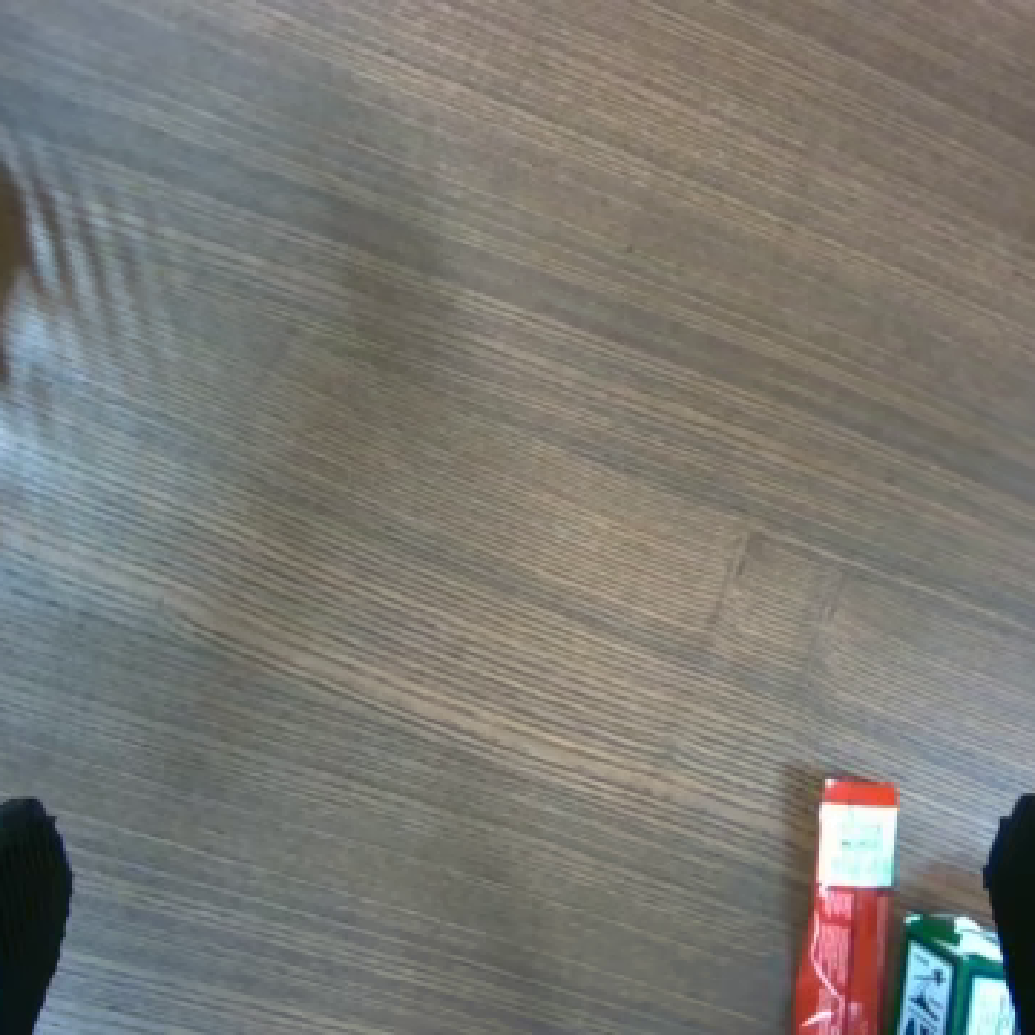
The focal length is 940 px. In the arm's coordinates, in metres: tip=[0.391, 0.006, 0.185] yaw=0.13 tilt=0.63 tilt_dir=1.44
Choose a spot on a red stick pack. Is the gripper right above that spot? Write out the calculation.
Red stick pack: at (849, 930)
Going straight down, the gripper lands at: (412, 722)
Gap right in the image ~ 0.141 m
Gap up in the image ~ -0.067 m
Image right, in the arm's axes = (cos(yaw), sin(yaw)) = (cos(0.13), sin(0.13)) = (0.992, 0.130)
Image up, in the arm's axes = (-sin(yaw), cos(yaw)) = (-0.130, 0.992)
Move = gap right * image right + gap up * image up = 0.141 * (0.992, 0.130) + (-0.067) * (-0.130, 0.992) = (0.149, -0.048) m
New position = tip + move = (0.391, 0.006) + (0.149, -0.048) = (0.540, -0.042) m
Length of the move = sqrt(0.149**2 + (-0.048)**2) = 0.157 m
Lined up (within 0.02 m)? 0.157 >= 0.02, so no
